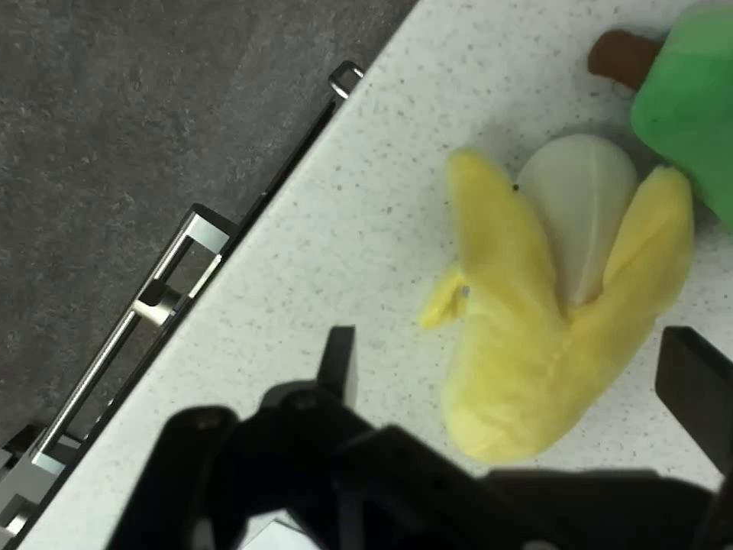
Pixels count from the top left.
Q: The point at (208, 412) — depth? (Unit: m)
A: 0.111
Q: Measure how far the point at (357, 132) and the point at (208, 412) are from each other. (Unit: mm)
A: 121
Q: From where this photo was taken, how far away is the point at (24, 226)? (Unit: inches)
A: 51.4
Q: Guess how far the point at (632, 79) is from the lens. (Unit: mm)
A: 168
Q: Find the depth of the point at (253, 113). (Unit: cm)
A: 112.2
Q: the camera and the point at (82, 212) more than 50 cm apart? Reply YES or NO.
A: YES
